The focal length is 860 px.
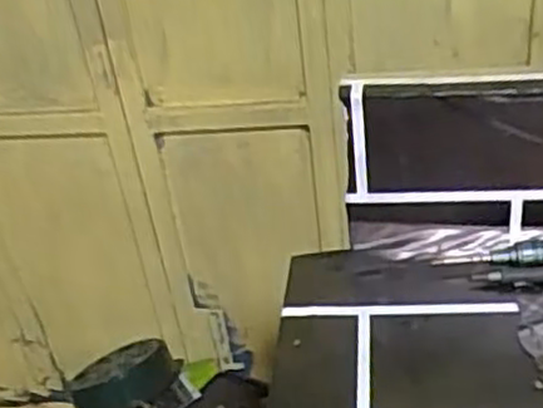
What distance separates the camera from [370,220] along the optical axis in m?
0.431

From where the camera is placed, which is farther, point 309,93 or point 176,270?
point 176,270

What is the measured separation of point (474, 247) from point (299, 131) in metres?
0.640

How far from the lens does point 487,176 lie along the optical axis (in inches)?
16.07

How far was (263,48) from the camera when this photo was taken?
39.58 inches

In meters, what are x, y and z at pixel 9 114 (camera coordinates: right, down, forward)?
(-0.322, -0.108, 1.078)

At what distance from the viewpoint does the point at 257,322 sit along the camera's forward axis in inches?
49.27

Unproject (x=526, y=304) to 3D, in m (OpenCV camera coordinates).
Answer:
(0.120, 0.047, 0.396)

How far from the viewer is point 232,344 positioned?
1289mm

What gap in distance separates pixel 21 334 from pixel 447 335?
1032 millimetres

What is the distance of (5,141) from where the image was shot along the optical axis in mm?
1099

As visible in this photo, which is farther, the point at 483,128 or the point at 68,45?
the point at 68,45

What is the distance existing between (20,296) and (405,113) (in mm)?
989

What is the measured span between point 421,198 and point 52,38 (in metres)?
0.707

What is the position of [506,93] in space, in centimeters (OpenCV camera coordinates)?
(10.4, -4.9, 38.4)

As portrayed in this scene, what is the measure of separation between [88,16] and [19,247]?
378mm

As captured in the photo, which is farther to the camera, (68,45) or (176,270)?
(176,270)

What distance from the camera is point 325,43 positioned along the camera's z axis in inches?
39.79

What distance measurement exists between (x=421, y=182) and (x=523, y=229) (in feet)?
0.186

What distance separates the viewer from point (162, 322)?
1247 millimetres

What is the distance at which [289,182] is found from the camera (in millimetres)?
1083

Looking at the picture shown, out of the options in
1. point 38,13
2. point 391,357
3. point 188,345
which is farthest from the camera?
point 188,345

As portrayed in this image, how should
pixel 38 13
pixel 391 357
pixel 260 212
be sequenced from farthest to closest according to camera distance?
1. pixel 260 212
2. pixel 38 13
3. pixel 391 357
